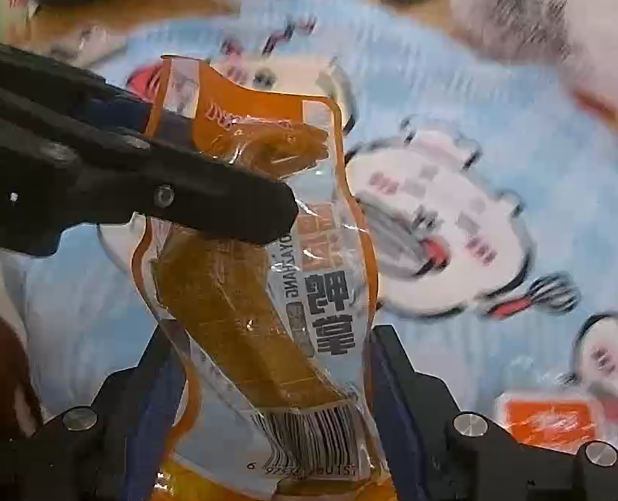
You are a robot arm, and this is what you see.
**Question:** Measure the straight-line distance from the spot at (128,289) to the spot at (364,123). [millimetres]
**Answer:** 216 mm

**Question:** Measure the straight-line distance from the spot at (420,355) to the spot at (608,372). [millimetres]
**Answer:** 123 mm

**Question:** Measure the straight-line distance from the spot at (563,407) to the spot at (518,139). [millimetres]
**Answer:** 245 mm

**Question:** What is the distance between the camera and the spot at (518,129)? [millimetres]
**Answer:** 374 mm

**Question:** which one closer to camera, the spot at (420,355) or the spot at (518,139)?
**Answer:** the spot at (420,355)

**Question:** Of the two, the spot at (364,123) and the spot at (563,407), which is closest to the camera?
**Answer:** the spot at (563,407)

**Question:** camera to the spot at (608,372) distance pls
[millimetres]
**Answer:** 225 mm

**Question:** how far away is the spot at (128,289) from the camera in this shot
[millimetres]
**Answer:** 222 mm

